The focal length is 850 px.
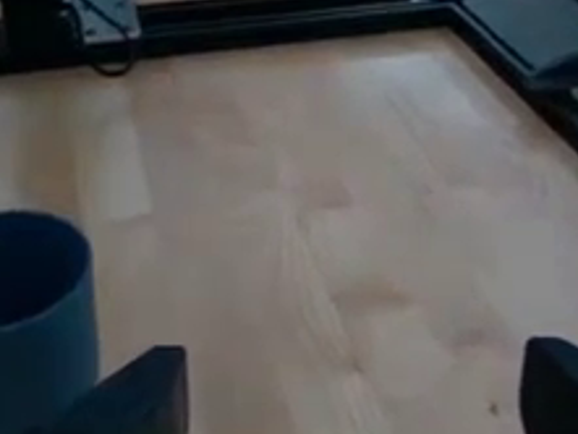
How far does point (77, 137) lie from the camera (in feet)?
2.01

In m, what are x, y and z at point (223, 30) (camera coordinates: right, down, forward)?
(-0.057, -0.162, 0.744)

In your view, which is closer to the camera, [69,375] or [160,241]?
[69,375]

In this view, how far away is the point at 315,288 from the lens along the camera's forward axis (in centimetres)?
47.6

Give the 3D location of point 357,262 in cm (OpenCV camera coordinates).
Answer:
(3.9, 2.7, 49.7)

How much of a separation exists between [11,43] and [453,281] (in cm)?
42.1

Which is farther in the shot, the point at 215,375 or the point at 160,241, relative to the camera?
the point at 160,241

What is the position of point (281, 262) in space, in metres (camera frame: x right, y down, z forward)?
(-0.005, 0.027, 0.496)

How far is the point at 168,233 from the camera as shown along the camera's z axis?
51.7 cm

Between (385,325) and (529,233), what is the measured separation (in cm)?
12.6

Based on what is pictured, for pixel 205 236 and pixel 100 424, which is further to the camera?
pixel 205 236

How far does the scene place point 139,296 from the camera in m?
0.47

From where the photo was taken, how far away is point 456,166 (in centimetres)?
58.6

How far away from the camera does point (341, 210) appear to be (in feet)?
1.77

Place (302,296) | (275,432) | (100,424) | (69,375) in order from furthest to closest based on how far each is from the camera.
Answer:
1. (302,296)
2. (275,432)
3. (69,375)
4. (100,424)

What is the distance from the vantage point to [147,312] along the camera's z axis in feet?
1.51

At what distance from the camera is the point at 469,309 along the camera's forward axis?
18.24 inches

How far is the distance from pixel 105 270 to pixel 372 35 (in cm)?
38.0

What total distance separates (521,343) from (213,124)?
291 millimetres

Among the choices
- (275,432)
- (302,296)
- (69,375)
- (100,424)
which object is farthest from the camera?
(302,296)

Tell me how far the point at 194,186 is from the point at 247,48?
0.707ft

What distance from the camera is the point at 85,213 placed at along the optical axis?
535 mm

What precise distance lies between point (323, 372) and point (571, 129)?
299 millimetres
